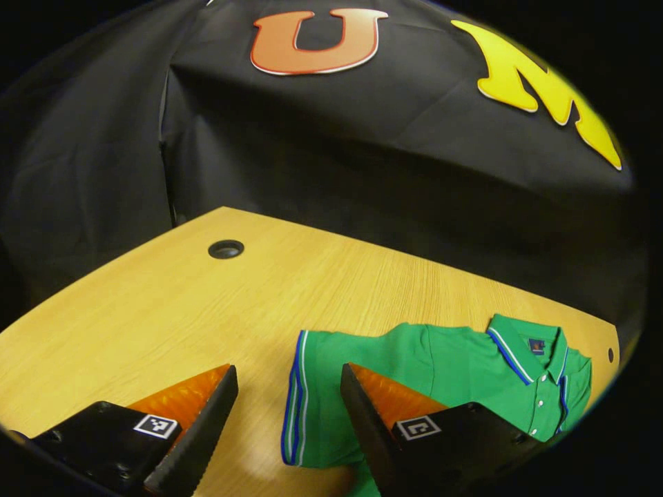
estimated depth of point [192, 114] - 13.3 inches.
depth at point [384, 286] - 10.6 inches.
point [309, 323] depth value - 8.2 inches.
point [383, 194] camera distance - 13.0 inches.
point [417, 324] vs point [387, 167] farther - Point [387, 167].
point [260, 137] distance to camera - 13.5 inches.
